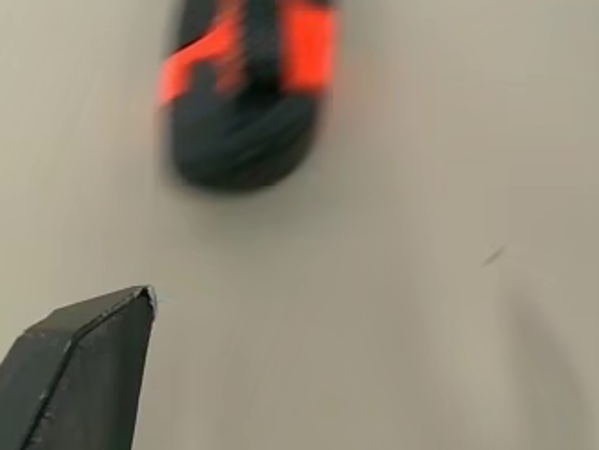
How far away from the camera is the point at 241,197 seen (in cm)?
16.8

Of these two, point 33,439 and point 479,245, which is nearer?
point 33,439

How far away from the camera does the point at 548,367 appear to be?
0.149 m

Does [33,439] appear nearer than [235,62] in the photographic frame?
Yes

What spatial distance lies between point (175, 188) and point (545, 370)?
0.092 meters

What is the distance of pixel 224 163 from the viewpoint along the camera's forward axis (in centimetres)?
15.8

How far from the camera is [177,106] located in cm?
16.2

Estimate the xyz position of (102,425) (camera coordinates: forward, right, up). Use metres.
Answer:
(0.081, -0.022, -0.023)

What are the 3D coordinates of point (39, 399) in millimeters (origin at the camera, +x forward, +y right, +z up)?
(68, -25, -17)

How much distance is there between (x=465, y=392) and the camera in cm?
14.7

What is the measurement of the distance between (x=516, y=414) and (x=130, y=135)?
0.358 feet

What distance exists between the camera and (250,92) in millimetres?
160

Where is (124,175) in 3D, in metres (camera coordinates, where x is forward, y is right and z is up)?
(0.171, -0.041, 0.011)

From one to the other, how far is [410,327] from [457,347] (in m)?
0.011

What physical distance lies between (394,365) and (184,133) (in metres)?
0.067

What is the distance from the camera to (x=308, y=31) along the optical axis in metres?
0.166

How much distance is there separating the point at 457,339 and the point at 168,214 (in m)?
0.071

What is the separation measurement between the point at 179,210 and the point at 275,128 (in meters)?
0.029

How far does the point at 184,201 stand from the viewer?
167 mm

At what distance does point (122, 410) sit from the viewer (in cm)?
9.1
